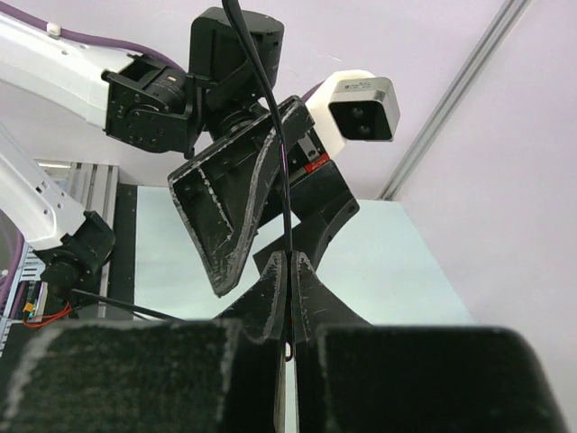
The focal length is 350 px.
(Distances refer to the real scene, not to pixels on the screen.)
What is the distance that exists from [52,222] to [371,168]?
0.764m

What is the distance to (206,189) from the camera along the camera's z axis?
223mm

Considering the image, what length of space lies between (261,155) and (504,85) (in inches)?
29.34

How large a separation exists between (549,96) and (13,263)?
3.205 ft

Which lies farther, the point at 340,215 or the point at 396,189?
the point at 396,189

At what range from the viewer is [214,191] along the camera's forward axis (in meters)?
0.221

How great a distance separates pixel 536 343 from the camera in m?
0.649

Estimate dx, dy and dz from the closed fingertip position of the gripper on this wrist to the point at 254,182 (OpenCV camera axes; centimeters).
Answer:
(-2.1, -3.8, 5.4)

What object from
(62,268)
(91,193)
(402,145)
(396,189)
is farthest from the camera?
(396,189)

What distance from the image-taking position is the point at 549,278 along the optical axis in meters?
0.635

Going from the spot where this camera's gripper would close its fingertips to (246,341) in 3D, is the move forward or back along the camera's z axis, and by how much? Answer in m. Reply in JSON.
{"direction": "back", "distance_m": 0.110}

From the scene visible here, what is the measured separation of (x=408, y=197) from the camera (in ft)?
3.212

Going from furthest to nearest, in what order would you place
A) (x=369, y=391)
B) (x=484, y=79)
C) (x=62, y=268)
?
(x=484, y=79), (x=62, y=268), (x=369, y=391)

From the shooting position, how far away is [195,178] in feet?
0.733

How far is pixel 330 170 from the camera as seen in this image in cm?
27.0

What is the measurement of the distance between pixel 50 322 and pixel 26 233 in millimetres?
156

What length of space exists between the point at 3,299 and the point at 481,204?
0.893 meters

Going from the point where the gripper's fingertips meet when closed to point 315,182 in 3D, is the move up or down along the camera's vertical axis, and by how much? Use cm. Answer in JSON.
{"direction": "up", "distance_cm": 4.5}

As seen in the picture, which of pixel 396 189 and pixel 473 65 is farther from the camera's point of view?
pixel 396 189

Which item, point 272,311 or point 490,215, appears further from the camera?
point 490,215

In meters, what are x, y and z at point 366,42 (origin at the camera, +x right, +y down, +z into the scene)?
(0.151, -0.359, 0.714)

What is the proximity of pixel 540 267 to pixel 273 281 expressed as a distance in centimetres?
72.2

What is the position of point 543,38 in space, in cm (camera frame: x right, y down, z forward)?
(48.1, -34.6, 66.9)

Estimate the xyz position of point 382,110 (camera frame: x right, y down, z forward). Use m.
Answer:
(0.062, -0.074, 0.241)

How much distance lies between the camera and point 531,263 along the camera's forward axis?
0.666 metres

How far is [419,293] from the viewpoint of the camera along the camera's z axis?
78.7 centimetres

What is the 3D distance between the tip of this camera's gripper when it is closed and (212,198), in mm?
90
